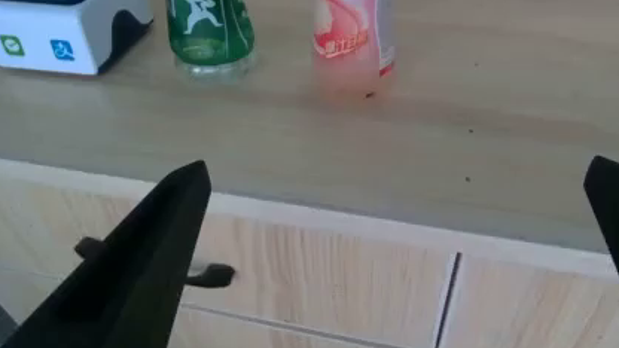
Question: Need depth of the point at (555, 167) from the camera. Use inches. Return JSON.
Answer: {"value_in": 12.6}

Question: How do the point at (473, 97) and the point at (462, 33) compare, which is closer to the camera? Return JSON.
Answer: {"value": "point at (473, 97)"}

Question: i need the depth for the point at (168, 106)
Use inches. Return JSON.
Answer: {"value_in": 16.2}

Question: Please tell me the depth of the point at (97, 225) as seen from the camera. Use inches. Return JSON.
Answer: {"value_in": 15.2}

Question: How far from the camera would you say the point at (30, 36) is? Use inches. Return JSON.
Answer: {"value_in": 16.8}

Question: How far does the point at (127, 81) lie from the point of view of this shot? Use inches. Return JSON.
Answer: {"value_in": 17.4}

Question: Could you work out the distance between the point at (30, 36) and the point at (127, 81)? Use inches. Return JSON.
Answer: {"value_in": 3.1}

